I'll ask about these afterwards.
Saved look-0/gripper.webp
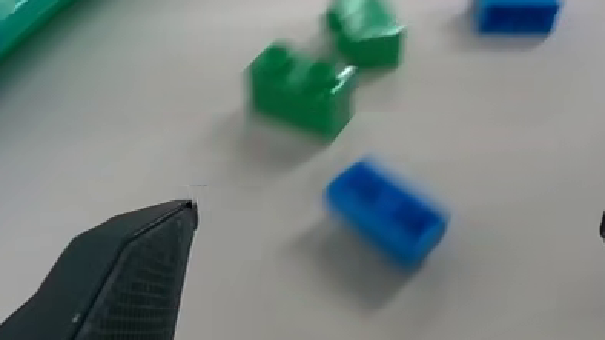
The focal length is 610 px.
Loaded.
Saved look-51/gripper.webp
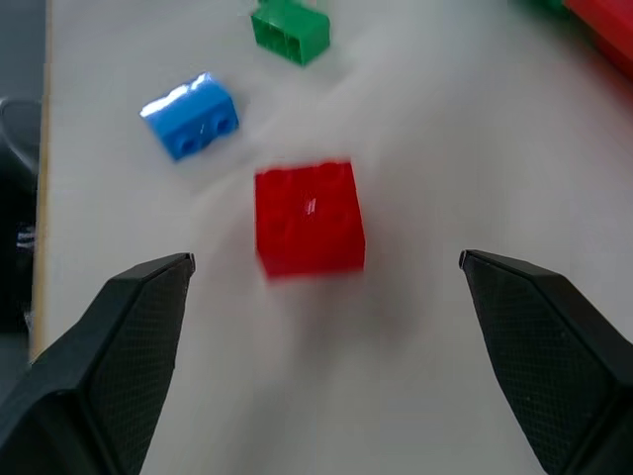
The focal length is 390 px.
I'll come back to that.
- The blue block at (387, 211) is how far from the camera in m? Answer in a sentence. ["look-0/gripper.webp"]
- The distance between the camera and the blue block at (387, 211) comes out to 0.172 metres.
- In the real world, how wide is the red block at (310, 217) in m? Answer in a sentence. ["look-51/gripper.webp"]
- A gripper closing on the red block at (310, 217) needs an opening of about 0.033 metres.
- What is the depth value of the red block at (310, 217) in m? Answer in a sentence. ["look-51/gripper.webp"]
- The camera depth at the red block at (310, 217) is 0.120 metres.
